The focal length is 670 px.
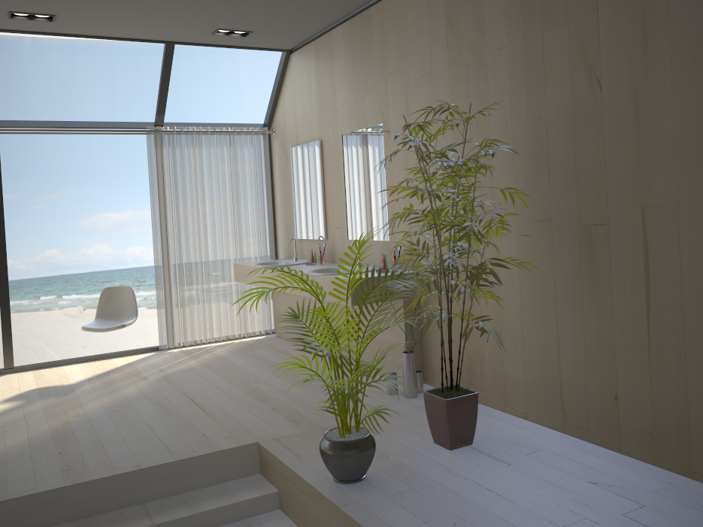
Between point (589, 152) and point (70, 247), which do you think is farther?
point (70, 247)

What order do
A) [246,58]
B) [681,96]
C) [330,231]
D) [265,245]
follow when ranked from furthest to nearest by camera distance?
[246,58] → [265,245] → [330,231] → [681,96]

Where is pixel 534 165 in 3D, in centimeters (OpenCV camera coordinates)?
(98, -52, 350)

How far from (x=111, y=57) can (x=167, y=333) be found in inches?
448

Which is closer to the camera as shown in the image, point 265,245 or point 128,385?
point 128,385

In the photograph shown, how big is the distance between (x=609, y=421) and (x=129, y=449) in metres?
2.50

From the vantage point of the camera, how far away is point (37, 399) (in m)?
4.86

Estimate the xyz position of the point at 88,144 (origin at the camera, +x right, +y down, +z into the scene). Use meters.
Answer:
(-6.13, -2.77, 15.44)

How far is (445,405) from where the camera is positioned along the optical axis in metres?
3.32

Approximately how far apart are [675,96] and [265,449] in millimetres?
2612

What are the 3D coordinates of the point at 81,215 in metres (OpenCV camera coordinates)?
(-6.26, -1.12, 15.50)

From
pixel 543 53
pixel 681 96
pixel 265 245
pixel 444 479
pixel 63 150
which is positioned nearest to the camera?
pixel 681 96

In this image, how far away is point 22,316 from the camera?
594 inches

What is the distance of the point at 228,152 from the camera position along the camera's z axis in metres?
6.46

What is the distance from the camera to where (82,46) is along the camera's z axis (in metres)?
15.3

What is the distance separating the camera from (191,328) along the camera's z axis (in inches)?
252

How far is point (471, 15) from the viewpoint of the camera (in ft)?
12.6

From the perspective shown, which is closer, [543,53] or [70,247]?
[543,53]

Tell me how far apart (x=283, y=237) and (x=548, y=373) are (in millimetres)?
3673

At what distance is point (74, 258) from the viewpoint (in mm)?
15479

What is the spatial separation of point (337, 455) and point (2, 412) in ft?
9.16

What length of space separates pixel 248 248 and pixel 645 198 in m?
4.35

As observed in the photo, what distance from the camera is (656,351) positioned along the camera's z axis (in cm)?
297
